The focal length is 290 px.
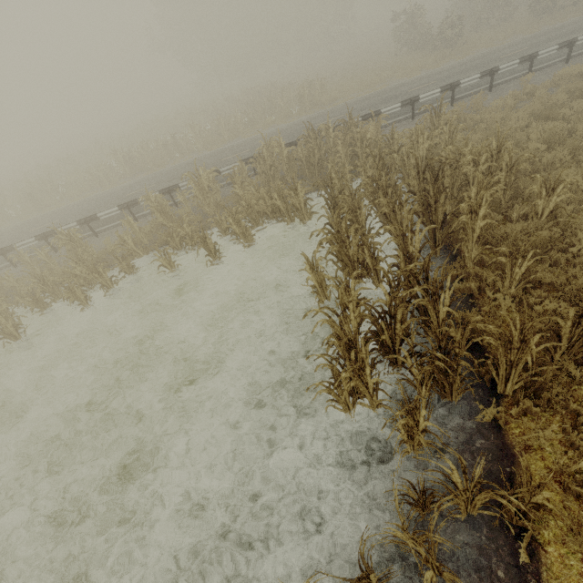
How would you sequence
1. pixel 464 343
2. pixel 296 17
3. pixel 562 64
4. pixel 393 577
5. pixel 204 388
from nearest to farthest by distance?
pixel 393 577
pixel 464 343
pixel 204 388
pixel 562 64
pixel 296 17

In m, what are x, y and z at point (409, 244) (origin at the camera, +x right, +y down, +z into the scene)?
(2.35, -0.93, 5.81)

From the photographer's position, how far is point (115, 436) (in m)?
6.48

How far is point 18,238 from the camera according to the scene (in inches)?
639

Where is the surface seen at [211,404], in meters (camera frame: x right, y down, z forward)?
(-1.73, 2.45, 6.34)

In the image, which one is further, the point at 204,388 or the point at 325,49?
the point at 325,49

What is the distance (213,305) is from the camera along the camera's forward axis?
8.98 metres

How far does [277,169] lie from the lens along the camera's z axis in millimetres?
12758

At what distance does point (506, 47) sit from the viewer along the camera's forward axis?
18.8 metres

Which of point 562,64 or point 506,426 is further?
point 562,64

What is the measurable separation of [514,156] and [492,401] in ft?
24.4

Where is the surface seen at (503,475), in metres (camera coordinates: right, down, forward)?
(2.50, 2.18, 3.45)

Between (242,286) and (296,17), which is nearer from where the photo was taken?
(242,286)

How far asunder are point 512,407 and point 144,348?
8.53m

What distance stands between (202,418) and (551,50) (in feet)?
70.7

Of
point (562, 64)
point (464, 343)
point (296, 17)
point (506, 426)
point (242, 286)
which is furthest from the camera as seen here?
point (296, 17)

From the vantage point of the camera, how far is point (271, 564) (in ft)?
13.1

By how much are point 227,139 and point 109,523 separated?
22028mm

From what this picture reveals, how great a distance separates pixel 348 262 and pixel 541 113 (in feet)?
31.9

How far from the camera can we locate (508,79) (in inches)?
568

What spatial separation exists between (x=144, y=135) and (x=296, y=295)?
110 ft

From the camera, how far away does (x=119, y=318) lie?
9812 mm

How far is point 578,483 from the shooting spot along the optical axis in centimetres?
352
